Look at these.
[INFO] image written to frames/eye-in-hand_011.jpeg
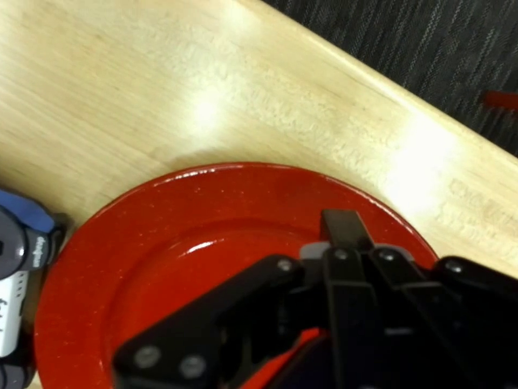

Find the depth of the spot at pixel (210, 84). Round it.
22 cm
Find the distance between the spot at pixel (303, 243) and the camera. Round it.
23 cm
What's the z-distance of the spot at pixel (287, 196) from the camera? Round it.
22 cm
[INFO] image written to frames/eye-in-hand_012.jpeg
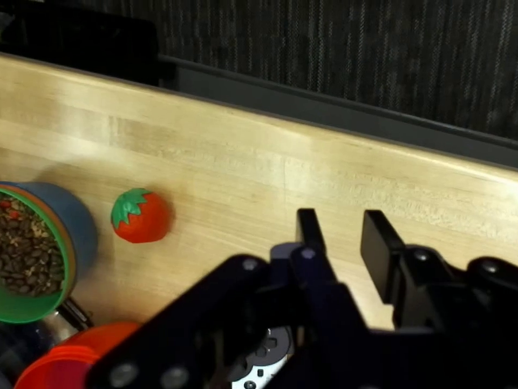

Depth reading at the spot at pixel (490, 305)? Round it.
11 cm
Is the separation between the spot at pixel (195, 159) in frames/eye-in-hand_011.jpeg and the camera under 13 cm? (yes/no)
no
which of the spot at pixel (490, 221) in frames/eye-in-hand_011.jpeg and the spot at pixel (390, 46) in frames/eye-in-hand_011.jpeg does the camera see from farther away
the spot at pixel (390, 46) in frames/eye-in-hand_011.jpeg
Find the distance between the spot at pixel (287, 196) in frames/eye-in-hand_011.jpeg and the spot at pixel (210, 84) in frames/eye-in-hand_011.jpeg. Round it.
7 cm
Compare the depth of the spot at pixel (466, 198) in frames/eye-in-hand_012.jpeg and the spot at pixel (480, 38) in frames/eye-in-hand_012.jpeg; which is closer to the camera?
the spot at pixel (466, 198) in frames/eye-in-hand_012.jpeg
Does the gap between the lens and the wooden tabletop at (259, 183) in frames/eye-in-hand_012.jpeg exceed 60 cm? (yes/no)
no
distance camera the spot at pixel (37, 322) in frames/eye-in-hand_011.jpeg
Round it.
23 cm
